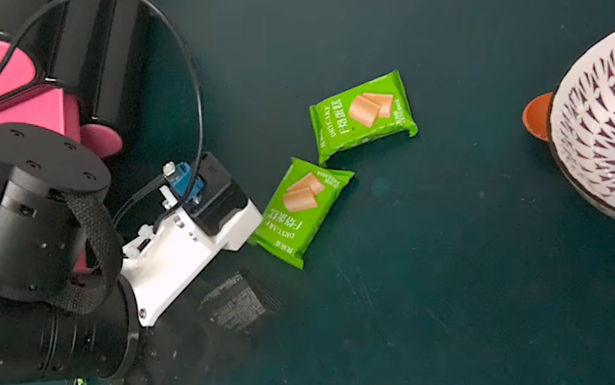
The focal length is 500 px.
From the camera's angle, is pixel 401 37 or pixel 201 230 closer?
pixel 201 230

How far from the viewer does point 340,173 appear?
40.3 cm

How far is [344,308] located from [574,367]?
12.7 cm

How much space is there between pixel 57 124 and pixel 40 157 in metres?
0.245

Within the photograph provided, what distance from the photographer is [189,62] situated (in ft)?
1.727

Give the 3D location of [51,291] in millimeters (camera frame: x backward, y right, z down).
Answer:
(-225, -125, 45)

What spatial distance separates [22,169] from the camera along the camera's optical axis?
199 millimetres

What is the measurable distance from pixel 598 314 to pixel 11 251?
1.021 feet

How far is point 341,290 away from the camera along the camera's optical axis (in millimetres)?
369

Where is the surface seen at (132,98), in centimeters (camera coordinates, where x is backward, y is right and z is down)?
(-51.3, -18.6, -9.4)

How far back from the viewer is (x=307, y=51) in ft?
1.582

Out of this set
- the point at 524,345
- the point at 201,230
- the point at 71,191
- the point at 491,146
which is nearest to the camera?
the point at 71,191

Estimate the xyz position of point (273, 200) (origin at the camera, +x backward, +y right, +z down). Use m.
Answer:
(-0.408, -0.030, 0.006)

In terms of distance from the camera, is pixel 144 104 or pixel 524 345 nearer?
pixel 524 345

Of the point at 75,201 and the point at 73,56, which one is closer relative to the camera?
the point at 75,201

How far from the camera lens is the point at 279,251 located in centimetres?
38.6

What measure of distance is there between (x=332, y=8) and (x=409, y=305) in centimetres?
27.3

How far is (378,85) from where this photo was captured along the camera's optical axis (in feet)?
1.374

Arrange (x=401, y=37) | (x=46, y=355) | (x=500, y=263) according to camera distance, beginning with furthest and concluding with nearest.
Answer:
(x=401, y=37) → (x=500, y=263) → (x=46, y=355)

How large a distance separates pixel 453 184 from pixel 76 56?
35.0 cm

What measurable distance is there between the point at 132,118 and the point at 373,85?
24.6 centimetres

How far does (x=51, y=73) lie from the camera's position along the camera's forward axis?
1.429ft

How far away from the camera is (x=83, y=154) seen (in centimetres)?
23.7
